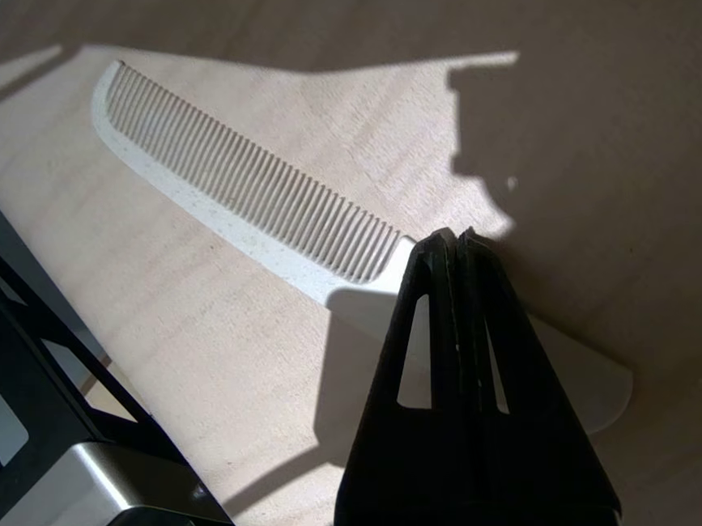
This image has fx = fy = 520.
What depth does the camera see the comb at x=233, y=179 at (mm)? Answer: 144 millimeters.
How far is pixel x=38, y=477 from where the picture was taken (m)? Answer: 0.345 meters.
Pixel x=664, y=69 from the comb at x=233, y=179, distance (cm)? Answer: 10.5 centimeters.
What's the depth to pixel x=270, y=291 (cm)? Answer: 14.5 centimeters.
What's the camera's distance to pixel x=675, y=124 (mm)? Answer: 96 millimeters.
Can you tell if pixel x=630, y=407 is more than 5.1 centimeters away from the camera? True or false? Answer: True.
